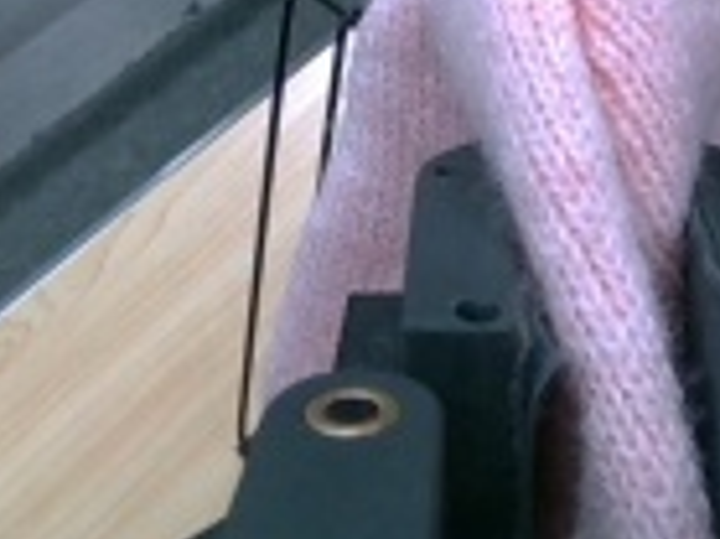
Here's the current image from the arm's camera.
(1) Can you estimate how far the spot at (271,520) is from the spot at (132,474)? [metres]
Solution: ~0.435 metres
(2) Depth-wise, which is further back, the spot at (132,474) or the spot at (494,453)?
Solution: the spot at (132,474)
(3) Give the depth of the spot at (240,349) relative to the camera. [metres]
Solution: ~0.509 metres
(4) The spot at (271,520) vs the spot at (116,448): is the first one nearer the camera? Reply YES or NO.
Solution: YES
